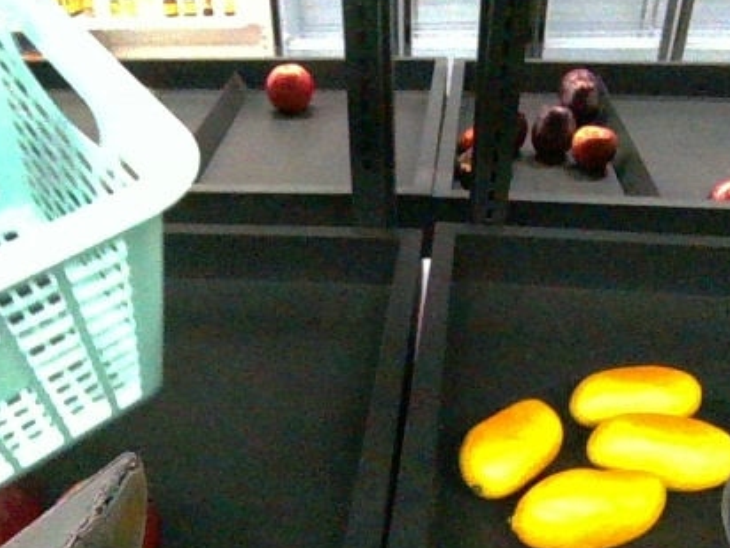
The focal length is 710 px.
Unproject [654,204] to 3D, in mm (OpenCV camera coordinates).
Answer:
(374, -89, 912)

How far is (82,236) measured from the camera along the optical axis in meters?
0.289

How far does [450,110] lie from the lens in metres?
1.276

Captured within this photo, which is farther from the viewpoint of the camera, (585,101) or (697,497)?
(585,101)

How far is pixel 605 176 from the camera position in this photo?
3.858ft

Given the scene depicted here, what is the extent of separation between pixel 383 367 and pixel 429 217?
344 millimetres

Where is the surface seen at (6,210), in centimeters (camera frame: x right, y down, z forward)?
(-27.1, -4.8, 54.0)

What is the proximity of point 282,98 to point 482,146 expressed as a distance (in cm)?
73.1

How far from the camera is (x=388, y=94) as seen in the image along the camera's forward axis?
84.5 centimetres

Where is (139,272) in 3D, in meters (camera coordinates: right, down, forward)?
(-0.108, -0.001, 0.341)

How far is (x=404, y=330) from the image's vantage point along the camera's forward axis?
718mm

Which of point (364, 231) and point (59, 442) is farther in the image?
point (364, 231)

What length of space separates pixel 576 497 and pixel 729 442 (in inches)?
6.02

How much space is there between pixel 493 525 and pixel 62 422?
348 mm

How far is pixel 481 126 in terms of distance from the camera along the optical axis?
837 millimetres

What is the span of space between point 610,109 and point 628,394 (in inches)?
33.72

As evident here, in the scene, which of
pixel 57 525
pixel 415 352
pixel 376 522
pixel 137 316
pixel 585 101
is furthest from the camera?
pixel 585 101

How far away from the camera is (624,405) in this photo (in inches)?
24.83

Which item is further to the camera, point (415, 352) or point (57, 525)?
point (415, 352)

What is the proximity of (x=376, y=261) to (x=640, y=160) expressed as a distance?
0.509m

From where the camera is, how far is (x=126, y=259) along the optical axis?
328mm

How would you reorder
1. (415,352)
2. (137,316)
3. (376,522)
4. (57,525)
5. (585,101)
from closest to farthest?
(57,525) → (137,316) → (376,522) → (415,352) → (585,101)

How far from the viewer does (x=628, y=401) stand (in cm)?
63.1
